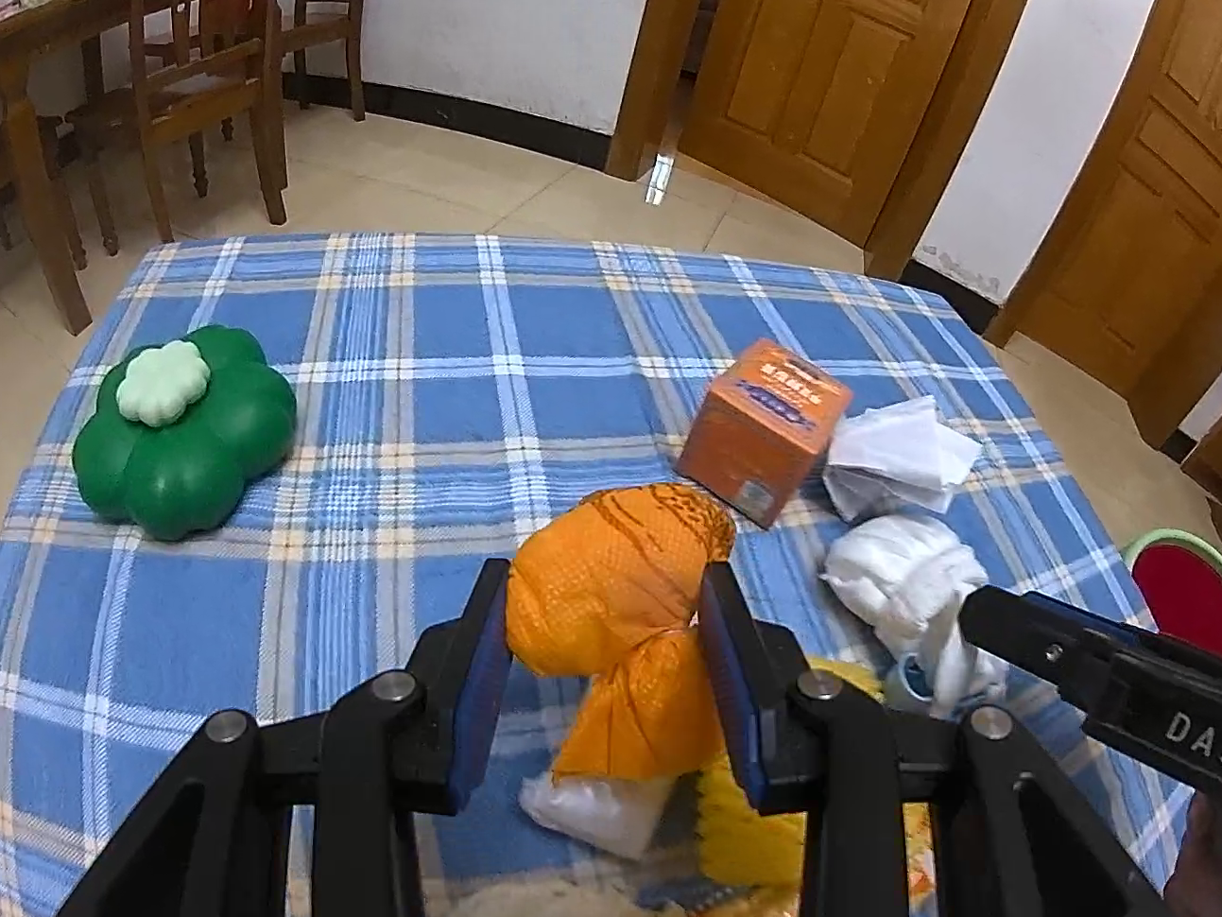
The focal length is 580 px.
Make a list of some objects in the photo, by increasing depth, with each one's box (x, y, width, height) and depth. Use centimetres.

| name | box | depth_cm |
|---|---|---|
| yellow sponge | [697, 657, 185, 229] | 11.0 |
| green flower-shaped object | [72, 325, 224, 216] | 15.4 |
| white cloth | [821, 514, 186, 203] | 17.3 |
| orange cardboard box | [677, 339, 175, 189] | 19.2 |
| crumpled white paper | [823, 395, 159, 127] | 20.4 |

